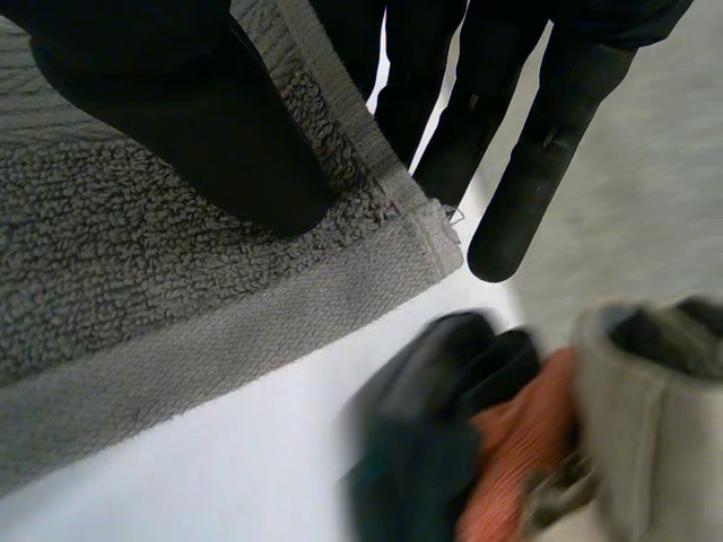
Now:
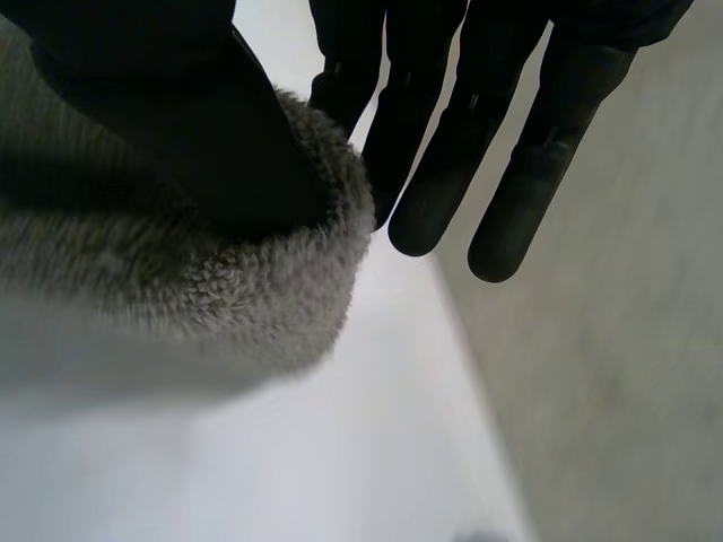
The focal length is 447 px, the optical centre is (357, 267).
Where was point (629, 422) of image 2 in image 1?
[645, 207]
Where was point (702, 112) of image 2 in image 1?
out of view
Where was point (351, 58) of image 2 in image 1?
moved
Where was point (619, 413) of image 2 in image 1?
[635, 199]
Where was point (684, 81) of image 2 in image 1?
out of view
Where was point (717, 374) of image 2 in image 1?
out of view
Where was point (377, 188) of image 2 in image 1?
moved
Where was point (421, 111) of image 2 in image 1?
on the gripper
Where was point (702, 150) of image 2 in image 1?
out of view
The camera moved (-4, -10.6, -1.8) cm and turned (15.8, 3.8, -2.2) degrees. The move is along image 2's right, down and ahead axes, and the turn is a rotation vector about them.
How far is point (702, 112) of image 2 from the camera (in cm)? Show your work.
Match in image 1: out of view, so can't triangulate
Estimated depth ≈ 51.6 cm
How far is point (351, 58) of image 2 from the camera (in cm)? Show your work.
Match in image 1: it moved, so can't triangulate
Estimated depth ≈ 12.9 cm
